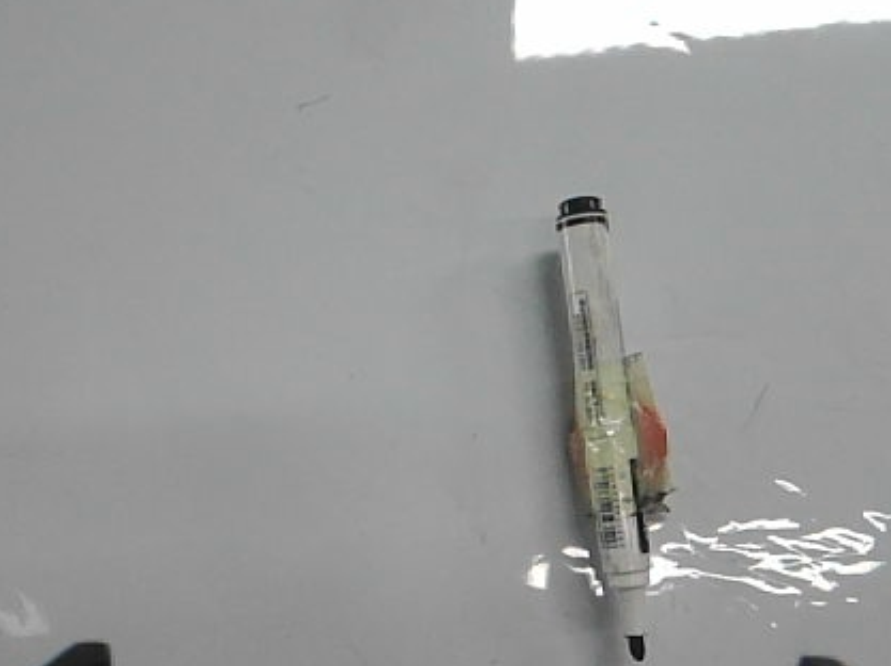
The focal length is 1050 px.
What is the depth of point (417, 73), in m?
0.343
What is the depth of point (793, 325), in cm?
33.3
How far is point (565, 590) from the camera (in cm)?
32.9
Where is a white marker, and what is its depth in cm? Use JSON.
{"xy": [584, 227], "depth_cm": 31.2}
